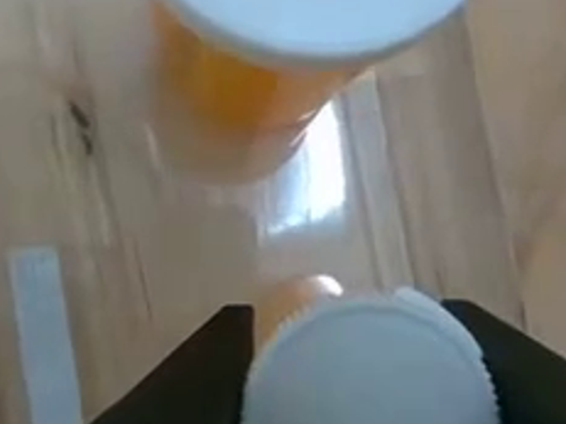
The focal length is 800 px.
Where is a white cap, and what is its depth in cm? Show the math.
Pixel: (368, 420)
Opposite edges: (243, 422), (498, 422)
Span in the image = 498 - 243 = 255 px
Physical span ≈ 2.6 cm
Distance = focal length × physical span / span in the image = 800 × 2.6 / 255 = 8.2 cm
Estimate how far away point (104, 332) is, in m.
0.153
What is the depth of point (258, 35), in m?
0.085
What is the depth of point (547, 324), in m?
0.164
